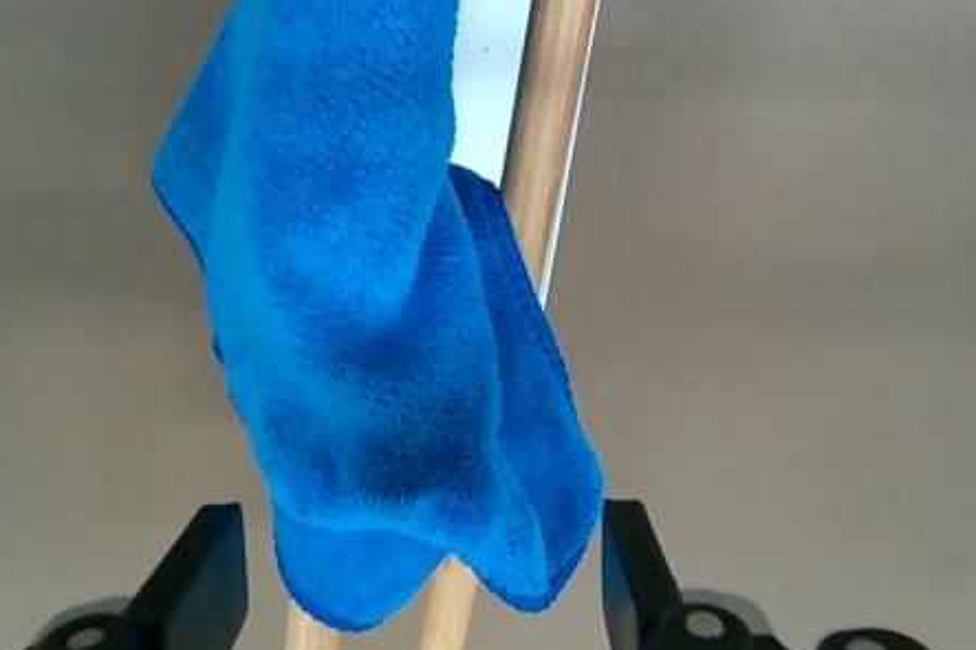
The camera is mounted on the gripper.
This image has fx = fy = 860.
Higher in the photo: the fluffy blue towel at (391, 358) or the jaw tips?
The fluffy blue towel at (391, 358).
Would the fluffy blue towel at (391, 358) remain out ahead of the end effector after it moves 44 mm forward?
No.
